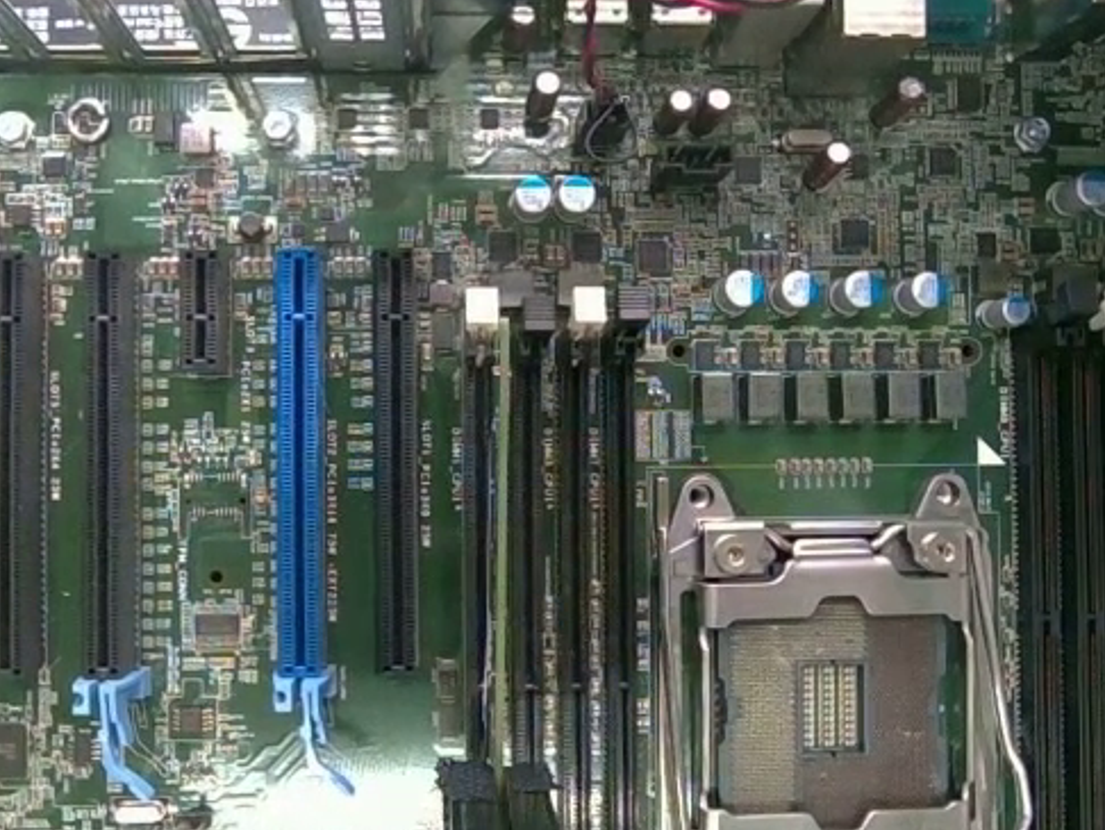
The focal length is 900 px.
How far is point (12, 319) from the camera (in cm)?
19.0
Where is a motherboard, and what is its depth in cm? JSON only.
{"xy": [342, 446], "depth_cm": 19.8}
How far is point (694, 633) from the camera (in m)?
0.197
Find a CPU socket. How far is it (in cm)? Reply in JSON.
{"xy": [835, 742], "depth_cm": 19.7}
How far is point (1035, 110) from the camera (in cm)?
20.5
